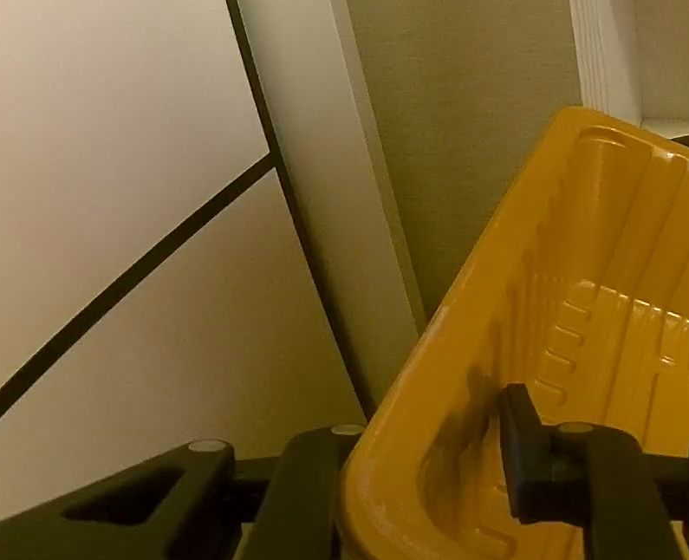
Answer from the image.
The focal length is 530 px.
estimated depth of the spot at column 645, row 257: 208 millimetres
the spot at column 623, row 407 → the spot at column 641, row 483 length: 137 millimetres
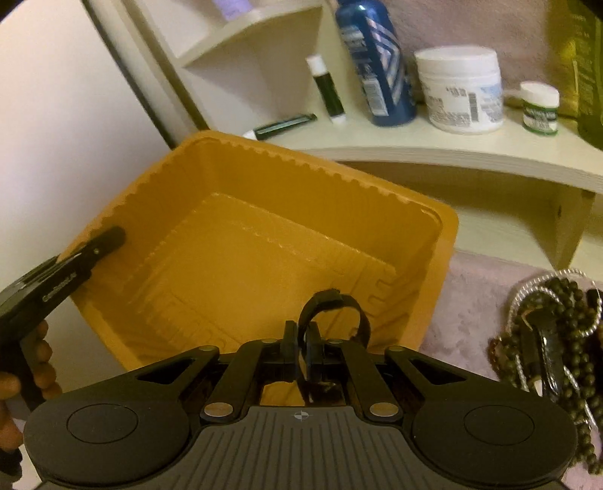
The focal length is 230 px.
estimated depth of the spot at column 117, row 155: 348 millimetres
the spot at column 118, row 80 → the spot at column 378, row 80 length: 453 millimetres
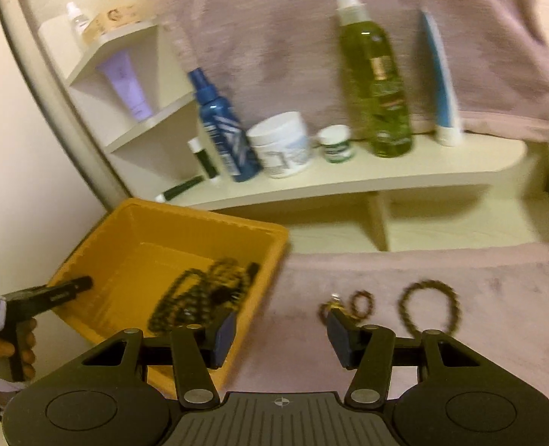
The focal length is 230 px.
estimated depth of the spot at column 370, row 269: 247 millimetres
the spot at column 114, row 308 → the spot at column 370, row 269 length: 337 millimetres
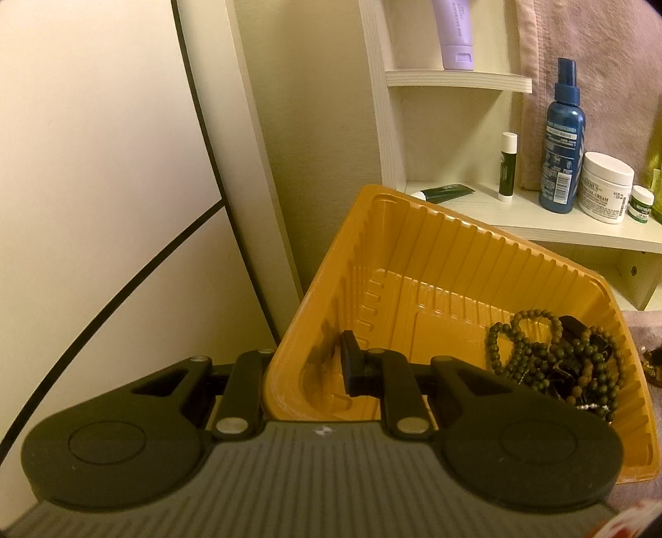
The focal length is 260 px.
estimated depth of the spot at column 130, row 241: 235 millimetres
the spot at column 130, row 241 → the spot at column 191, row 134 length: 155 millimetres
